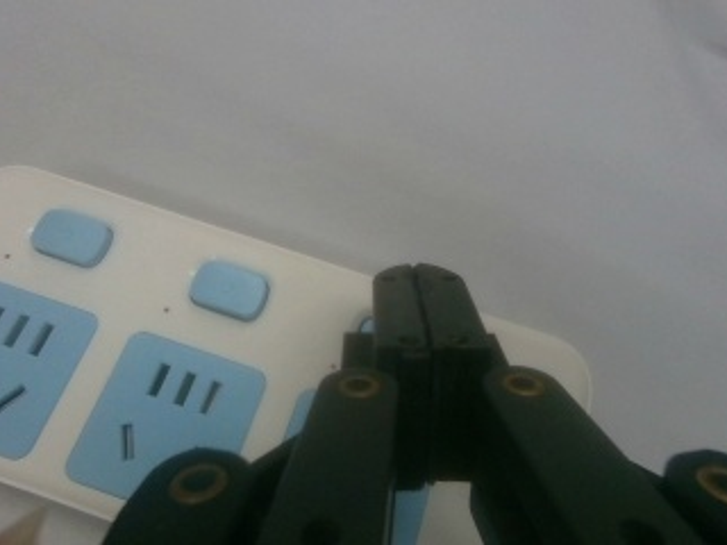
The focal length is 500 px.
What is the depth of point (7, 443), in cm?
10.5
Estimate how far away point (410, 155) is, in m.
0.175
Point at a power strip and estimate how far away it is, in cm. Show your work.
Position in the image: (117, 334)
Edge pixels: (65, 503), (161, 209)
Apparent size = √((161 − 65)² + (503 − 209)²) = 309 px
Real size ≈ 6.9 cm
Distance = focal length × real size ÷ apparent size = 500 × 6.9 ÷ 309 = 11.2 cm
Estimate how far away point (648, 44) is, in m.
0.204
